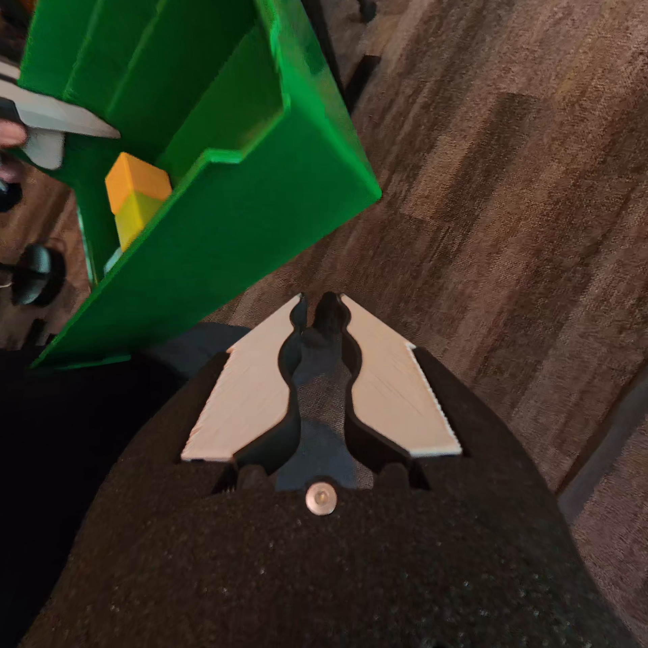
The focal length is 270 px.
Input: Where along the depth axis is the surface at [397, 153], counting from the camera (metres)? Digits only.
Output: 1.047
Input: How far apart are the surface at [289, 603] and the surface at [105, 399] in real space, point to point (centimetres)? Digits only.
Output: 27.9
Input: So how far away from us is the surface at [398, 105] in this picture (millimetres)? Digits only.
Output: 1072
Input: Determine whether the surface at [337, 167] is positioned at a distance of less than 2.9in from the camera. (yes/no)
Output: No
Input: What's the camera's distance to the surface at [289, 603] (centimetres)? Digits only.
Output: 4.0
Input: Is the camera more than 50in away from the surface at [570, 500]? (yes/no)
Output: No
